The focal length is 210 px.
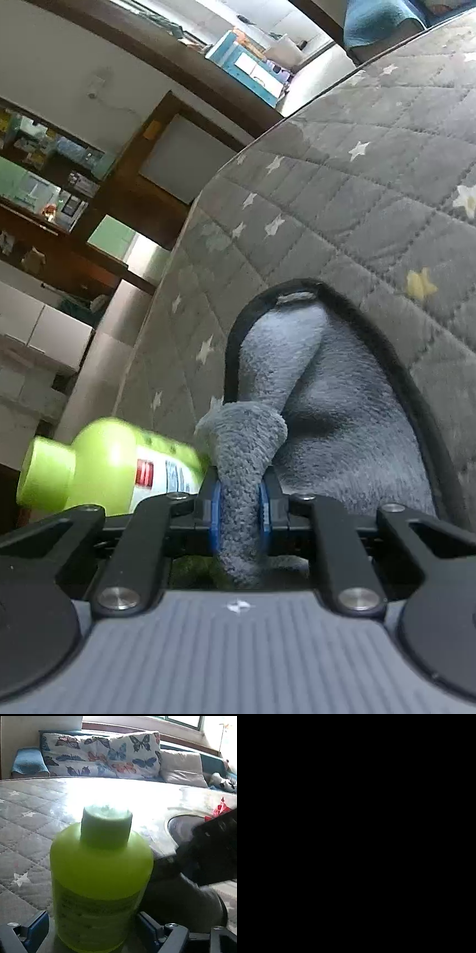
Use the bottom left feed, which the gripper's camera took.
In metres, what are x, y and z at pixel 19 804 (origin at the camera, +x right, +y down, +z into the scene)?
(-0.189, -0.062, 0.378)

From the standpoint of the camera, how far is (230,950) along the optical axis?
0.07m

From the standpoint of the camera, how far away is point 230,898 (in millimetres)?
254

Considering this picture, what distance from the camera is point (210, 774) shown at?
2.45 meters

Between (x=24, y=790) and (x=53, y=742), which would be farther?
(x=53, y=742)

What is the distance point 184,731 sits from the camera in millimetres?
2926

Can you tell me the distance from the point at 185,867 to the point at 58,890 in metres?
0.10

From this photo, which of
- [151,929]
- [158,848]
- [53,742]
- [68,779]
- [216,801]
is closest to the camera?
[151,929]

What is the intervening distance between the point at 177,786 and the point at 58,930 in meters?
0.65

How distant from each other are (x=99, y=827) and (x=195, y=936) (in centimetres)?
7.1

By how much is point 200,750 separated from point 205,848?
10.417 ft

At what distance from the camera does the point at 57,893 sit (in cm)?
11.8

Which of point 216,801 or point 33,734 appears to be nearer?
point 216,801

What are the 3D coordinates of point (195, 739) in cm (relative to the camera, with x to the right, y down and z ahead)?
(125.8, -154.8, 304.6)

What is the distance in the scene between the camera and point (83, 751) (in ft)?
5.60

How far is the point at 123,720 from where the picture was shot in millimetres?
2544

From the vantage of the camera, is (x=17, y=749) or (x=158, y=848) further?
(x=17, y=749)

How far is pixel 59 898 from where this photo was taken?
0.12 m

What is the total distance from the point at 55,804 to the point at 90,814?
322mm

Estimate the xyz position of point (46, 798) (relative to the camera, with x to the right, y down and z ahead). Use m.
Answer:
(-0.148, -0.079, 0.424)

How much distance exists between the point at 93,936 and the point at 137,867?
58mm

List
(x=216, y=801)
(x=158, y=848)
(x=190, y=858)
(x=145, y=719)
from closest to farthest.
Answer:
(x=190, y=858) < (x=158, y=848) < (x=216, y=801) < (x=145, y=719)

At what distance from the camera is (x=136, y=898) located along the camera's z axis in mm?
119
